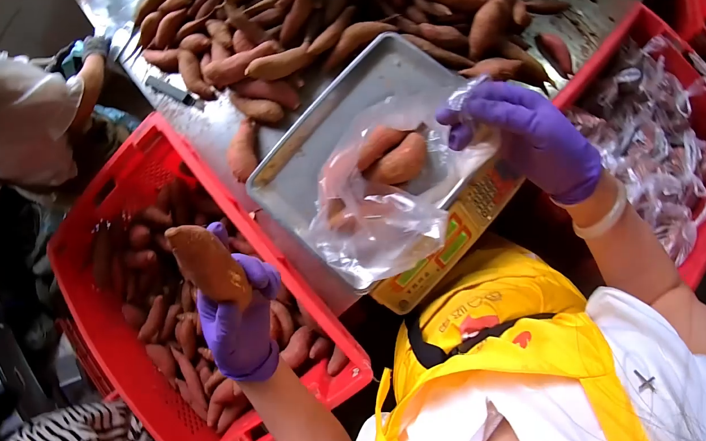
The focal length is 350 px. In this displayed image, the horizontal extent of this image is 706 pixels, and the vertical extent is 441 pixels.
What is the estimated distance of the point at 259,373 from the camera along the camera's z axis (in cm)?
34.4

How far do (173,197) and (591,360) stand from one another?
0.803 meters

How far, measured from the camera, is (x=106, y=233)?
24.99 inches

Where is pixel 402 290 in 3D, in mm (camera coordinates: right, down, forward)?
(78, 109, 535)

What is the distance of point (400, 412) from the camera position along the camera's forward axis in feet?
0.760

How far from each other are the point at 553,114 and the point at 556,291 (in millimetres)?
245

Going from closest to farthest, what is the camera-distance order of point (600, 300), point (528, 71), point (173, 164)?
point (600, 300)
point (528, 71)
point (173, 164)

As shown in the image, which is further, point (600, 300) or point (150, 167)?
point (150, 167)

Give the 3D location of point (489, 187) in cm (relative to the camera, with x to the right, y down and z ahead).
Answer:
(21.9, -5.4, 52.6)

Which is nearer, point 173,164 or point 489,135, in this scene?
point 489,135

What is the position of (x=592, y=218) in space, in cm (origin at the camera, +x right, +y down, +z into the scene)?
(23.3, -0.5, 27.9)

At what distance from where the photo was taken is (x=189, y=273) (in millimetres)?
240

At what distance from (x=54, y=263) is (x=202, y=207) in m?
0.391

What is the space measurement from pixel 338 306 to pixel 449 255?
0.214m

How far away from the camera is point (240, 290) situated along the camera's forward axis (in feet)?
0.884

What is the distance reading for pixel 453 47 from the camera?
1.881 feet

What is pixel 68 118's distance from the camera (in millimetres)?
496

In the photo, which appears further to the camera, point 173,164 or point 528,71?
point 173,164

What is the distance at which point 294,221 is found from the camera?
50.9cm

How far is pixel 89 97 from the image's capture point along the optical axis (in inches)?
21.62

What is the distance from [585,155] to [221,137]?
62.1cm

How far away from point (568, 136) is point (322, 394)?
0.492m

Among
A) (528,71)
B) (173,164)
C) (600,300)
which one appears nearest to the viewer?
(600,300)
